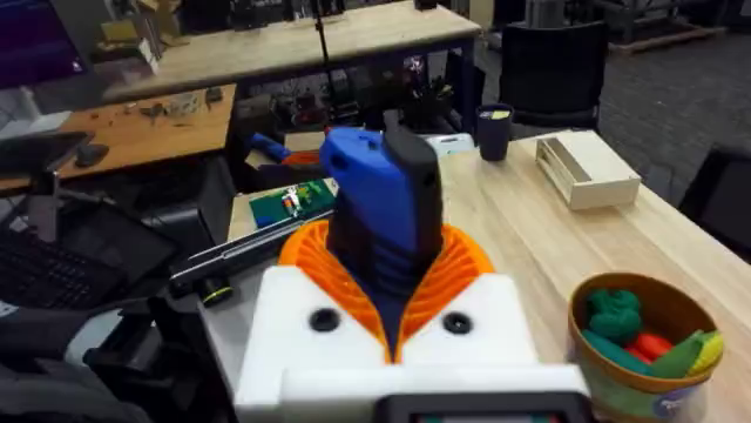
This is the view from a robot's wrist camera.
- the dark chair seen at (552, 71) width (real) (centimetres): 45.4
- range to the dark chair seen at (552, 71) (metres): 1.993
